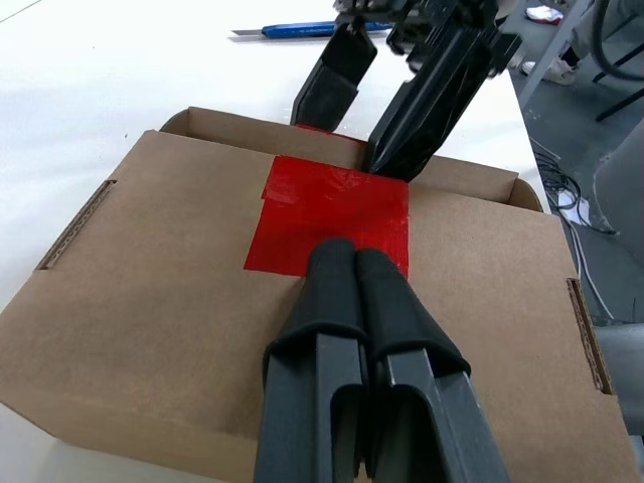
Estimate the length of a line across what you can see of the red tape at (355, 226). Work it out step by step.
True span ≈ 4.6 cm
Opposite edges: (261, 212), (408, 234)
Span in the image = √((408 − 261)² + (234 − 212)²) = 149 px
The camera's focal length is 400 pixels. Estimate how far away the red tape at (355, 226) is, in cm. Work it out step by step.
Depth = focal length × true span / span in the image = 400 × 4.6 / 149 = 12.3 cm
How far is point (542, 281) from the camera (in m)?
0.117
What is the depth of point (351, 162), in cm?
16.2
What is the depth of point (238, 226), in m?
0.115
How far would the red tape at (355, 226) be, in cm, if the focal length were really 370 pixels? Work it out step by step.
Depth = focal length × true span / span in the image = 370 × 4.6 / 149 = 11.4 cm
